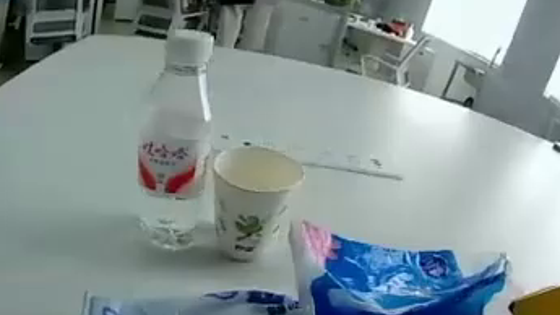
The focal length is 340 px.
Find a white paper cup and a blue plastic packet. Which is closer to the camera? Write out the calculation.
White paper cup: at (249, 211), depth ≈ 25.2 cm
Blue plastic packet: at (419, 310), depth ≈ 15.8 cm
Comparison: 15.8 < 25.2
Closer: blue plastic packet
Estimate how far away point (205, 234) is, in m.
0.304
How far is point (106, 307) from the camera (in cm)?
18.2
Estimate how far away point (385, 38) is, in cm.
314.9
